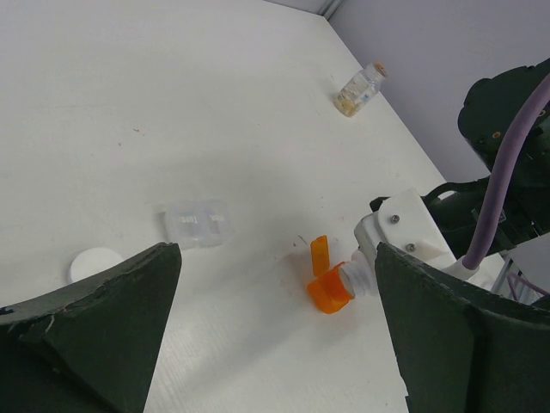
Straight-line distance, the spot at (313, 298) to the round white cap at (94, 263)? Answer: Just about 21.4 centimeters.
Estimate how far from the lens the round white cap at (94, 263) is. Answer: About 26.0 centimeters.
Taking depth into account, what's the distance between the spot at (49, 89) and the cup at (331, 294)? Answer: ~33.9 centimeters
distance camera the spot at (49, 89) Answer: Roughly 31.5 centimeters.
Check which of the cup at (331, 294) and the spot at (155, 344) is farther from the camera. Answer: The cup at (331, 294) is the more distant one.
